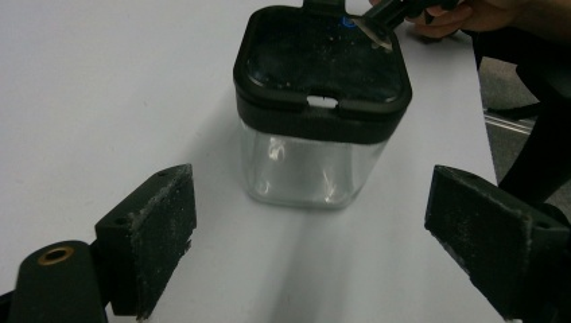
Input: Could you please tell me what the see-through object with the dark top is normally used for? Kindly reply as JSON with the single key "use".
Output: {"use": "storing things"}
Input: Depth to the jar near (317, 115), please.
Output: Maybe 11.4 centimeters.
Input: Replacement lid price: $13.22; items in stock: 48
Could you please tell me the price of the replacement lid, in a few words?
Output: It is $13.22.
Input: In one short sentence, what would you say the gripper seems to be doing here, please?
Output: The gripper seems to be moving in to grasp the clear container.
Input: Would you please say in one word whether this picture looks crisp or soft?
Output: Soft
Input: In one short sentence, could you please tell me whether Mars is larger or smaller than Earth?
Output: Mars is smaller than Earth.
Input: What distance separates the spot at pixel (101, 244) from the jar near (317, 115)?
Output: About 8.1 centimeters, straight-line.
